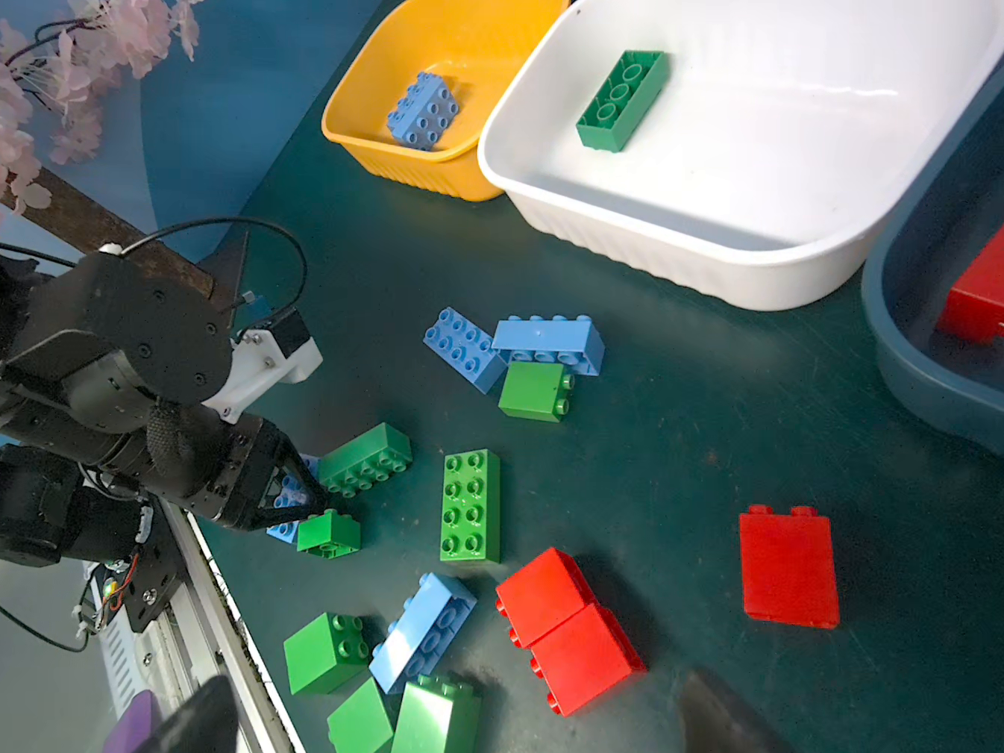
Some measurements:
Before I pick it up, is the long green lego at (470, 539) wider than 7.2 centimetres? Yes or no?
No.
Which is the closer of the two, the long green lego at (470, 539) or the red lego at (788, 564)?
The closer one is the red lego.
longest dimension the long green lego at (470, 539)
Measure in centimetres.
It's about 6 centimetres long.
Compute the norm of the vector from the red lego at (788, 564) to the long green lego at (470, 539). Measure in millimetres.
Best guess: 156 millimetres.
